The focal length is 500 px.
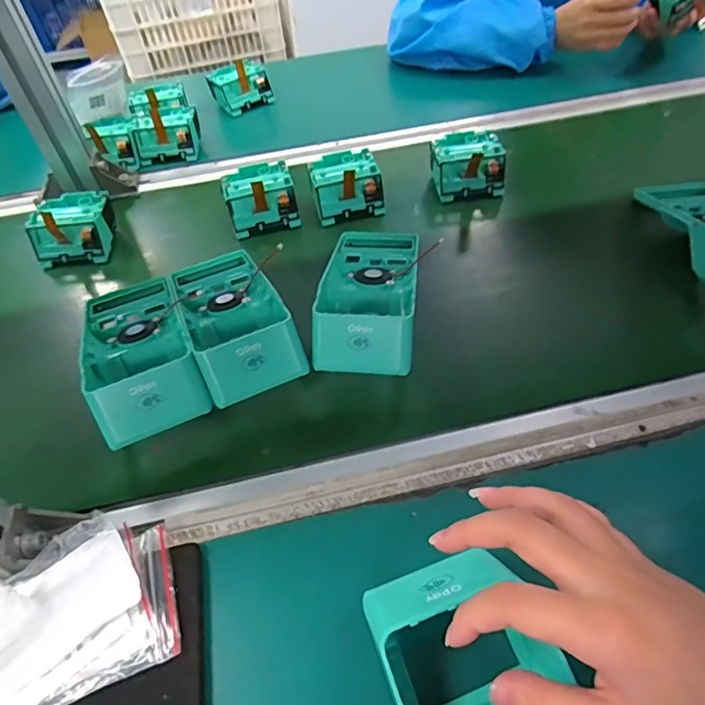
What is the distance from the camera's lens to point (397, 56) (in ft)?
2.54

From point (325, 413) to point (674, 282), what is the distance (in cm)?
34.9

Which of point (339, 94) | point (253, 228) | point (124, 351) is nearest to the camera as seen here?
point (124, 351)

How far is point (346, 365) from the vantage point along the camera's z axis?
39.6cm

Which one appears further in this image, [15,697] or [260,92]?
[260,92]

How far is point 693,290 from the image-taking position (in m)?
0.46

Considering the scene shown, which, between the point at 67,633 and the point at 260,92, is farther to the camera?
the point at 260,92

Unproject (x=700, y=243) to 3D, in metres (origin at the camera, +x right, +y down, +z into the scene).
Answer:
(0.311, -0.098, 0.447)

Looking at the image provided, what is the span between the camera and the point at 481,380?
0.43 m

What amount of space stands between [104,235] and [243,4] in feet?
3.65

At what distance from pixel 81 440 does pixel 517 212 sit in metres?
0.86

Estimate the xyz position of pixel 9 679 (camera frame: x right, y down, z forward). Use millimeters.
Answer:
(-186, 178, 272)

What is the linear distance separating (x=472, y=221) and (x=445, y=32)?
344mm

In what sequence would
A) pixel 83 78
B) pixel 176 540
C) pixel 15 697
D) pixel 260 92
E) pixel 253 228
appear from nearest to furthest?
pixel 15 697 → pixel 176 540 → pixel 253 228 → pixel 83 78 → pixel 260 92

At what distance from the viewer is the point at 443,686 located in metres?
0.27

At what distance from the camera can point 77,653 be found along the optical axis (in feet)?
0.91

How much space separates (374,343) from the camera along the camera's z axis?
1.277 feet

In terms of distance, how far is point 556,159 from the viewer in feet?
2.76

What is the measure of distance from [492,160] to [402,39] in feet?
1.10

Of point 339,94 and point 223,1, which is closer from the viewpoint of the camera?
point 339,94

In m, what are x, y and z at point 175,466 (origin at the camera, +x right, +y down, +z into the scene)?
(-0.134, 0.087, 0.379)

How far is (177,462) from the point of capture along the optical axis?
0.38 metres

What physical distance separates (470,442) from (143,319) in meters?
0.30
